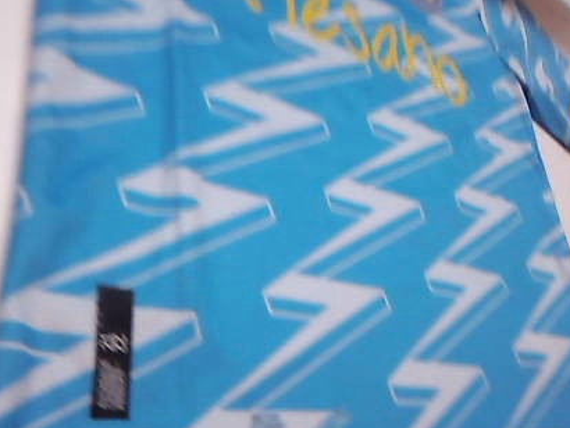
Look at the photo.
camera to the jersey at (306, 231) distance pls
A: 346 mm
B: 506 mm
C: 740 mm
A: 346 mm
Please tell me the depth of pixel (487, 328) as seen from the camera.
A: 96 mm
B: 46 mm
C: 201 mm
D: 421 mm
D: 421 mm
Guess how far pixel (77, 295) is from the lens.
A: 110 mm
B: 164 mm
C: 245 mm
C: 245 mm
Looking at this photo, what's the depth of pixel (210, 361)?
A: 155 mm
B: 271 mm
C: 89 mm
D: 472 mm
B: 271 mm
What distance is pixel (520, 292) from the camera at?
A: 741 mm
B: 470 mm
B: 470 mm
